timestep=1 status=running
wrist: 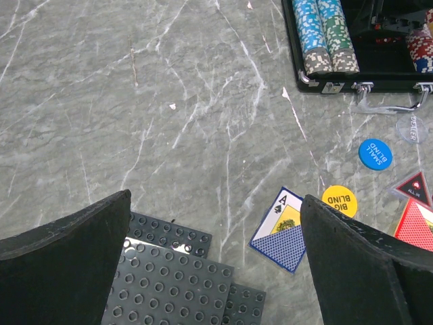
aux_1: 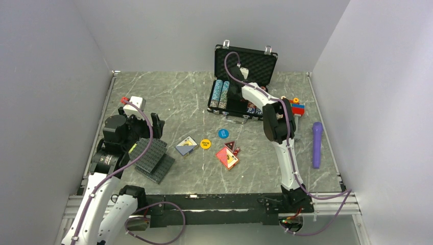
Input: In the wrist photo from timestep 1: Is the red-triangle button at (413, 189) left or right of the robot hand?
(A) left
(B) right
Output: (B)
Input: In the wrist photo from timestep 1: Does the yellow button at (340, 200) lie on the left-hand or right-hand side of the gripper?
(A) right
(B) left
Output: (A)
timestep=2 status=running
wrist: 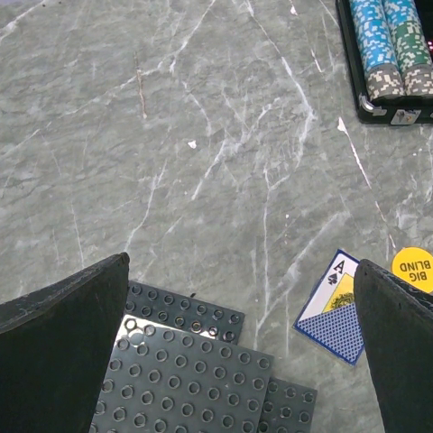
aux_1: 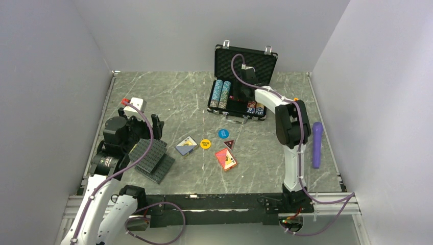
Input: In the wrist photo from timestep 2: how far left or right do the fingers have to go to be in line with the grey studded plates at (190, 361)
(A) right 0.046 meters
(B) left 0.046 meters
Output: (B)
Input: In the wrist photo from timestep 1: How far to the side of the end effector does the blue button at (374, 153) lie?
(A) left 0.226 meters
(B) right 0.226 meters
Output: (B)
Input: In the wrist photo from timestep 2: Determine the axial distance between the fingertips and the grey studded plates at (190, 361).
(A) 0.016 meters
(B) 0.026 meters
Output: (B)
